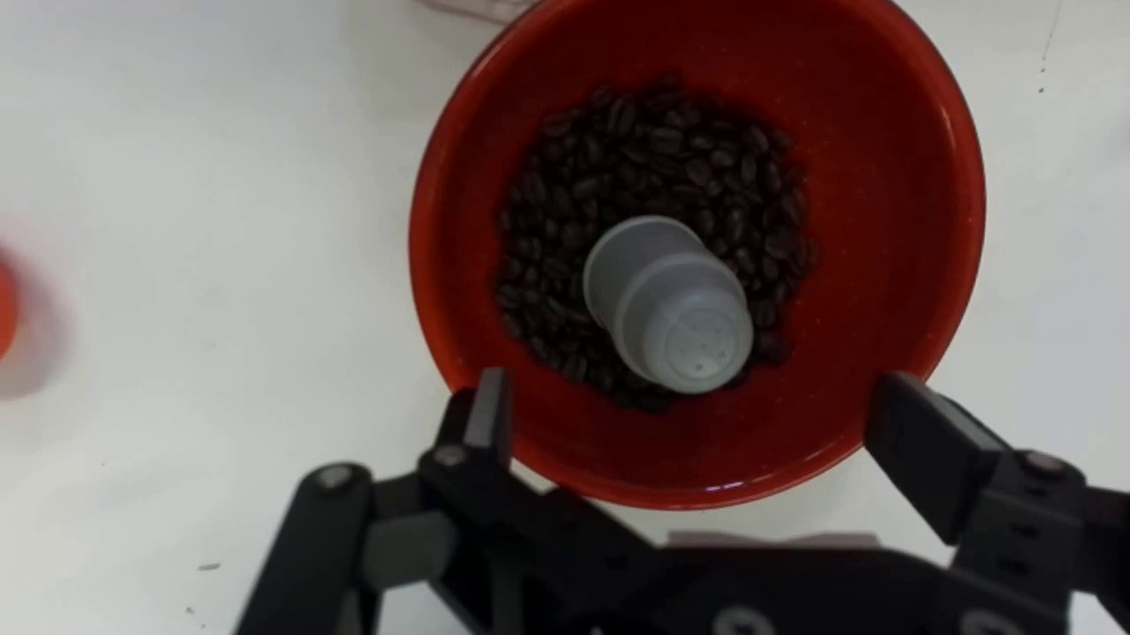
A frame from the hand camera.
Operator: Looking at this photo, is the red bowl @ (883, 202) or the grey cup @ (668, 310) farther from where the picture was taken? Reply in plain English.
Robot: The red bowl is the farther one.
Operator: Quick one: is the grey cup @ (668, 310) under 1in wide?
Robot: No.
